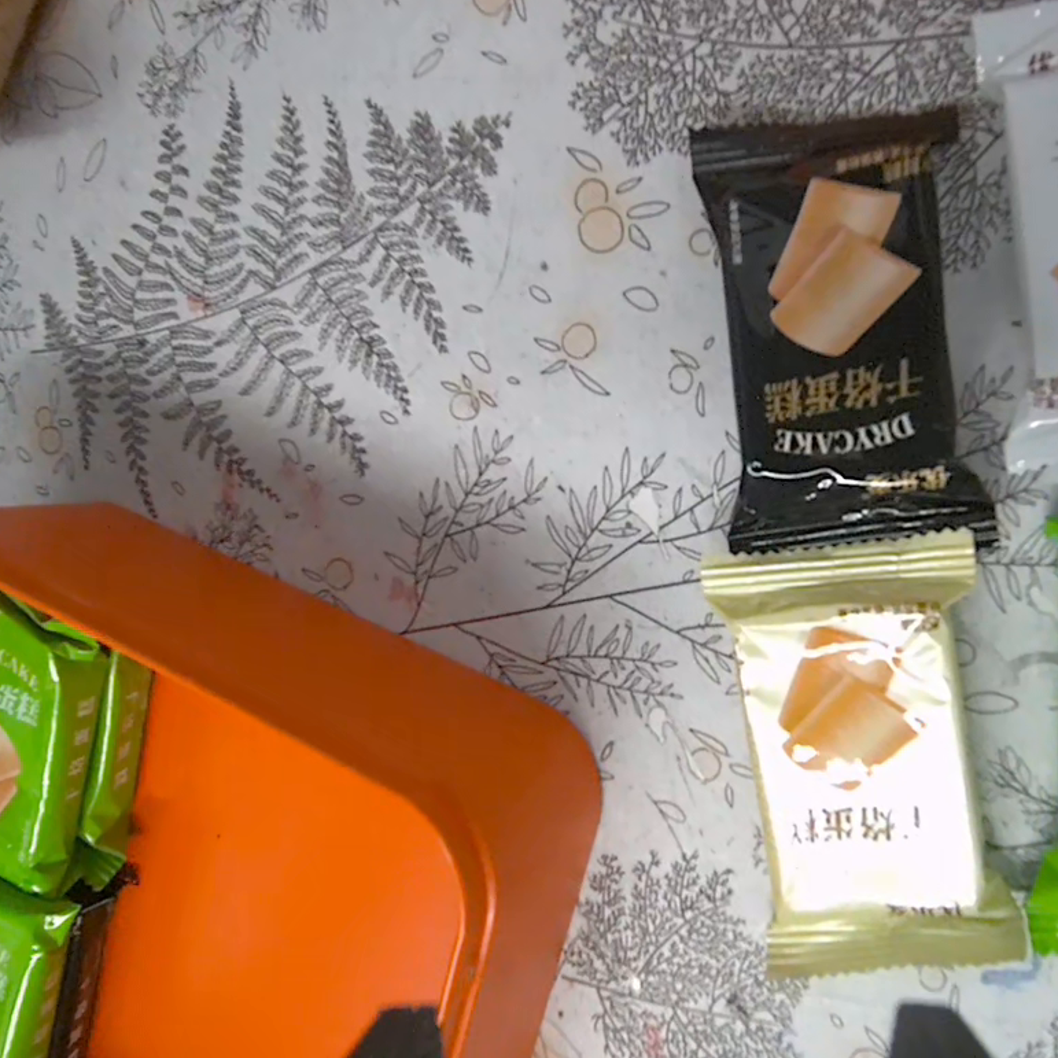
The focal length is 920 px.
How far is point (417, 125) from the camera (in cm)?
22.6
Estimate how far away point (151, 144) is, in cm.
25.2
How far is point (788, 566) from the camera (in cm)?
18.9
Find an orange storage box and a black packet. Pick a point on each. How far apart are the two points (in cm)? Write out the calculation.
Orange storage box: at (324, 848), depth ≈ 24.8 cm
Black packet: at (855, 465), depth ≈ 18.2 cm
Difference in the image plane ≈ 15.8 cm
Depth difference = 24.8 − 18.2 = 6.6 cm
Distance = √(difference in the image plane² + depth difference²) = √(15.8² + 6.6²) = 17.1 cm
